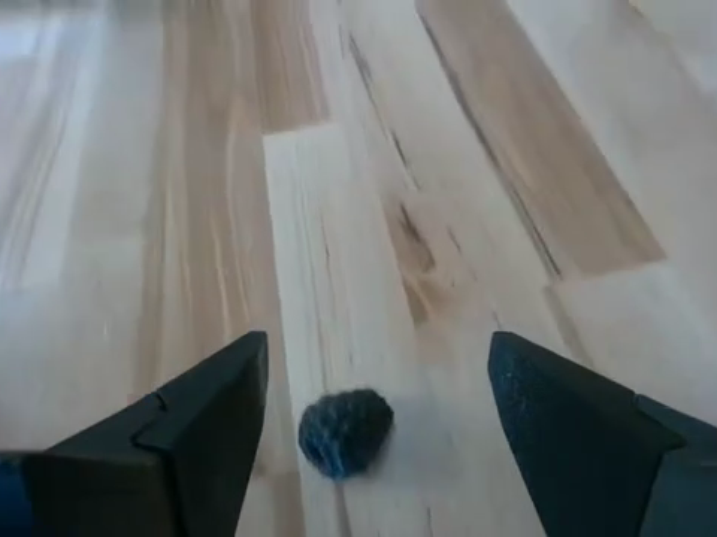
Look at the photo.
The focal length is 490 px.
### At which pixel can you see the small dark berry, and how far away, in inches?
(x=345, y=433), 5 inches

